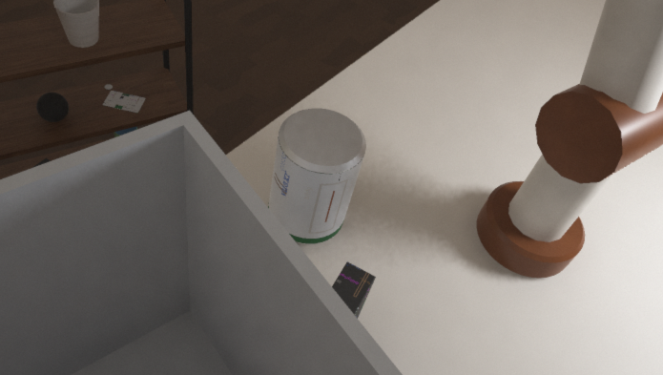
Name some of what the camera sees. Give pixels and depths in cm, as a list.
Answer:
- can (315, 173): 47.2 cm

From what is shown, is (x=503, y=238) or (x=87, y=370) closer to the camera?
(x=87, y=370)

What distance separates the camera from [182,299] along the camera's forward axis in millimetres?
465

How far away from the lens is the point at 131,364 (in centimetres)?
45.1

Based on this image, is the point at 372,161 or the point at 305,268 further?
the point at 372,161

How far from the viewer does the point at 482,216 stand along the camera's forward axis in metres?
0.586

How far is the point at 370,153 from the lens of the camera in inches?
25.30

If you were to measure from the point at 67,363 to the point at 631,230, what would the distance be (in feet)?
1.827

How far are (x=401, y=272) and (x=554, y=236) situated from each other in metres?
0.145

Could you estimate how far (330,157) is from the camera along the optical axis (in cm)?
47.7

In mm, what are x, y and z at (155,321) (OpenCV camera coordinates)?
(-139, 105, 462)

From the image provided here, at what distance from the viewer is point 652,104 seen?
1.450 ft

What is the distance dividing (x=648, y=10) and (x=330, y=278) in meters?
0.318

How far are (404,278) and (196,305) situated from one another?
0.194m

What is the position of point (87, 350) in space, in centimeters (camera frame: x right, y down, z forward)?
(-18.0, 12.0, 42.8)

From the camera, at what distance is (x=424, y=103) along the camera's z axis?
2.328 feet

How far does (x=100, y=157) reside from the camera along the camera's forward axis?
0.301 m
